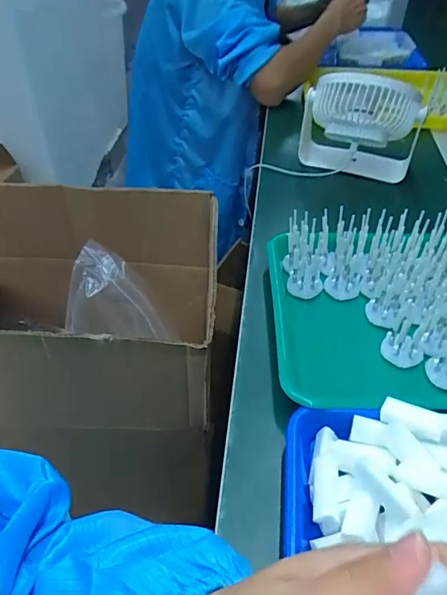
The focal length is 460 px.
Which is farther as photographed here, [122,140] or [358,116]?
[122,140]

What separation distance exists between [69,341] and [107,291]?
23.4 centimetres

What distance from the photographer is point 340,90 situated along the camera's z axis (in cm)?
62.2

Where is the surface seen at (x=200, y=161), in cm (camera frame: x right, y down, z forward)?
(-5.8, -34.9, 118.8)

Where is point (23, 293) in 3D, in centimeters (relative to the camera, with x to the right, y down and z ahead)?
(-43.1, -0.8, 99.5)

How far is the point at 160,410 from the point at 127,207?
36.4 centimetres

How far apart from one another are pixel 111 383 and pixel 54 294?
0.479 meters

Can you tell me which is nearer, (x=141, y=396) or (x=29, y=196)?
(x=141, y=396)

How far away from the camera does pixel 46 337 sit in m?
0.538

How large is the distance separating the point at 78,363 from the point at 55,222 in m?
0.365

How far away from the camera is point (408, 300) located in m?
0.475

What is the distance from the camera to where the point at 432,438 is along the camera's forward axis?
354mm

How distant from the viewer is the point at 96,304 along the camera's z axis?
77.6 cm

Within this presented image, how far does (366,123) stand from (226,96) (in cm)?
43.0

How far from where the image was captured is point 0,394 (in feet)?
2.225

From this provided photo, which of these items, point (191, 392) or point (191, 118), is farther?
point (191, 118)

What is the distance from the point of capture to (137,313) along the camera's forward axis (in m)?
0.786

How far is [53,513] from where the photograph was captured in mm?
319

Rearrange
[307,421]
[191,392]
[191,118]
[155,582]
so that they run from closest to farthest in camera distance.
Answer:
1. [155,582]
2. [307,421]
3. [191,392]
4. [191,118]

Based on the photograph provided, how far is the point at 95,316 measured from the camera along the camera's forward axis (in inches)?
31.06

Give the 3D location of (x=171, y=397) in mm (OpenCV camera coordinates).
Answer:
(-67, 127, 591)

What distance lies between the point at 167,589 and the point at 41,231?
0.760 meters

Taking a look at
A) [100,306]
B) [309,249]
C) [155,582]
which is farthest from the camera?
[100,306]
